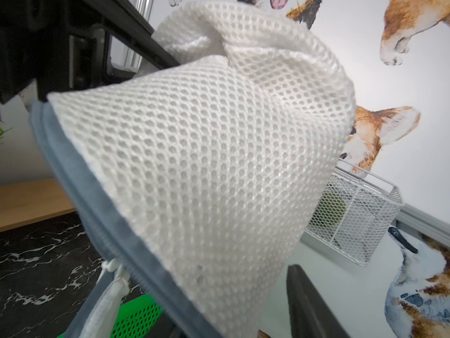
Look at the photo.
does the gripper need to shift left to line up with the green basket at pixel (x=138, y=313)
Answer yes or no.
Yes

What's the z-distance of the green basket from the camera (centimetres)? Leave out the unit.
37.3

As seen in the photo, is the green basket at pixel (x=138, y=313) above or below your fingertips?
Below

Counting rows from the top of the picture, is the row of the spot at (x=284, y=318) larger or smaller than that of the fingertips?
Larger

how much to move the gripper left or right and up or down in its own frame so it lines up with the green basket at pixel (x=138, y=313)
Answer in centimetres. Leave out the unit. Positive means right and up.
[-20.3, -31.5]

